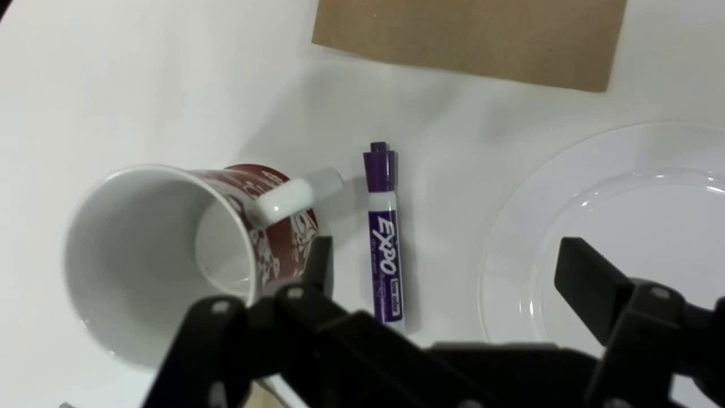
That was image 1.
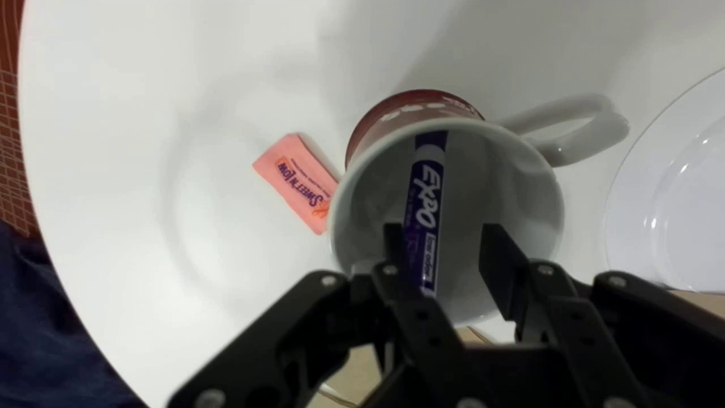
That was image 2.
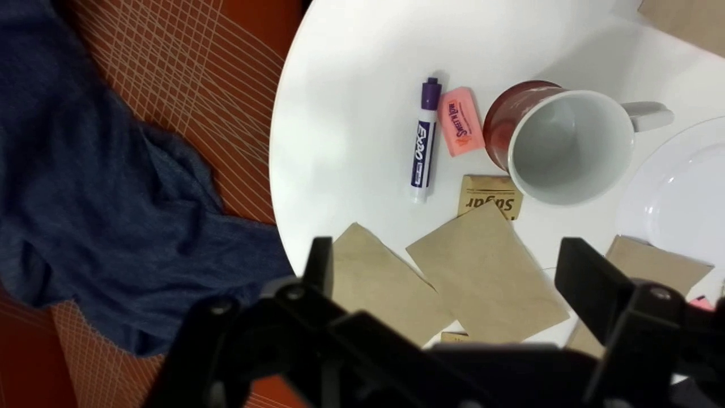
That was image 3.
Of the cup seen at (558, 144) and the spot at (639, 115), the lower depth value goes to the spot at (639, 115).
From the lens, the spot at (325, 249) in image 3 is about 145 mm away.
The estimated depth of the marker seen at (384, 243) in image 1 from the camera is 240 mm.
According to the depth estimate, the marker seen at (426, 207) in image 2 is 187 mm from the camera.
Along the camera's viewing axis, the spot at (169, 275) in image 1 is 241 mm out.
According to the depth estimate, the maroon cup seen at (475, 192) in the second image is 248 mm from the camera.
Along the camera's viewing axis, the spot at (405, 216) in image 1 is 252 mm out.
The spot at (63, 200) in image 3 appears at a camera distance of 661 mm.
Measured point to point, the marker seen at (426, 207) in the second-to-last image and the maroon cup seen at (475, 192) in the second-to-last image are 73 mm apart.
